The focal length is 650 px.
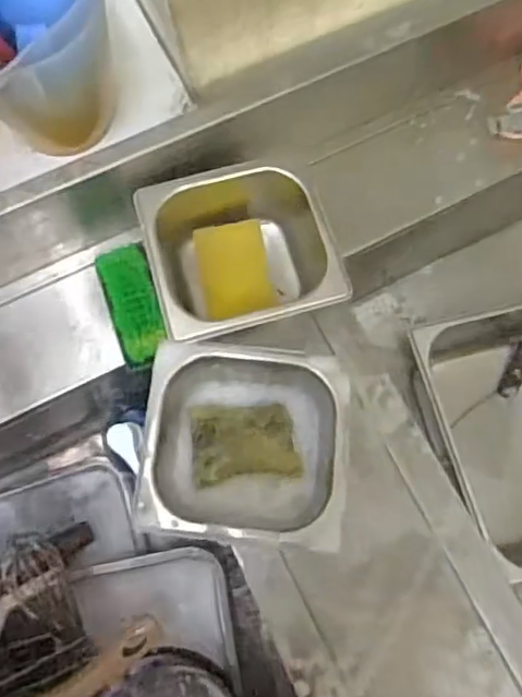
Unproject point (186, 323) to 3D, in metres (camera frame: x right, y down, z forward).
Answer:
(-0.071, -0.028, 0.607)

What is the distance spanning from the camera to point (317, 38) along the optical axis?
2.076ft

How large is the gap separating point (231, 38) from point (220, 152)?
147 mm

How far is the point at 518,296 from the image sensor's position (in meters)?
1.11

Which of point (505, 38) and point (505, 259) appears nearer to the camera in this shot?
point (505, 38)

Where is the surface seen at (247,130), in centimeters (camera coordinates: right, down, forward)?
(-1.5, -24.0, 67.5)

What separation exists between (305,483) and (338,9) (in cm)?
46.7

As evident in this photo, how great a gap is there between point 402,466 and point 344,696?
0.682 ft

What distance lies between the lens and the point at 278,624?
2.142ft

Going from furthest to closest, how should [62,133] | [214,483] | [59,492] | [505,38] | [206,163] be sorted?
[59,492] > [505,38] > [206,163] > [214,483] > [62,133]

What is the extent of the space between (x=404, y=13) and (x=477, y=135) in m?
0.19

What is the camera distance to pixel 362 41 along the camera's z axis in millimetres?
618

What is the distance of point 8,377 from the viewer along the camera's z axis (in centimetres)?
70.9

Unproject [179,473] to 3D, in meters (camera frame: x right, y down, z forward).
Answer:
(-0.080, 0.113, 0.646)

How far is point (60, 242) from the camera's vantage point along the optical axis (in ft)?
2.32

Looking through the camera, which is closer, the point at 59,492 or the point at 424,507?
the point at 424,507

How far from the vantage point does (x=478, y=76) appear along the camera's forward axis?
88.2 cm

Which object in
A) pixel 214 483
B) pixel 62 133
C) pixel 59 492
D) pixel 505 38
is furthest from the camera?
pixel 59 492

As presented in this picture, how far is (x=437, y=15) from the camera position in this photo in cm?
66.0

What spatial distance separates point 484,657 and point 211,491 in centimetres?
29.0

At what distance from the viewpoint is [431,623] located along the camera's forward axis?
0.66 m

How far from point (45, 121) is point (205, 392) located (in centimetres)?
29.8
